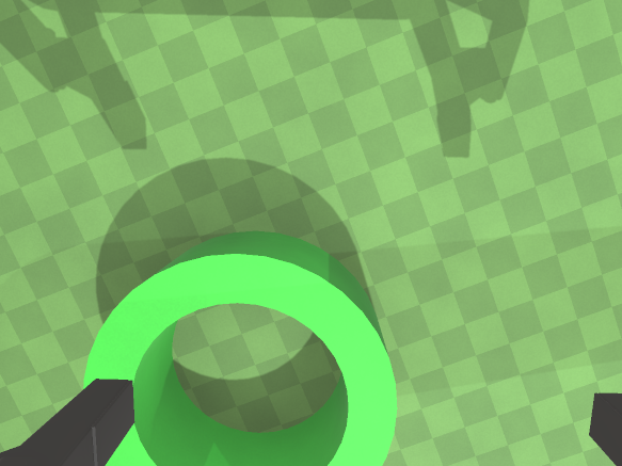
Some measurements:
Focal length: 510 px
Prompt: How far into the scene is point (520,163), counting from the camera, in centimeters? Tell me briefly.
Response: Estimated at 21.1 centimeters.

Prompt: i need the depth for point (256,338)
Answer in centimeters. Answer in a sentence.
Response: The camera is 22.6 centimeters from point (256,338).

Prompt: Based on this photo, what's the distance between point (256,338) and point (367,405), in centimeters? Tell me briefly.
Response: Around 6.6 centimeters, point to point.

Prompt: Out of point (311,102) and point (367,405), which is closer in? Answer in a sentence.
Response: Pretty sure it's point (367,405).

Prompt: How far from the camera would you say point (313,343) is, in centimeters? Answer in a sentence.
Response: I'd estimate 22.6 centimeters.

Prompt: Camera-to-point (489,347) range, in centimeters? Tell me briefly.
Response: Approximately 22.4 centimeters.

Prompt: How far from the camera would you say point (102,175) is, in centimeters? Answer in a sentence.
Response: It's roughly 21.7 centimeters from the lens.

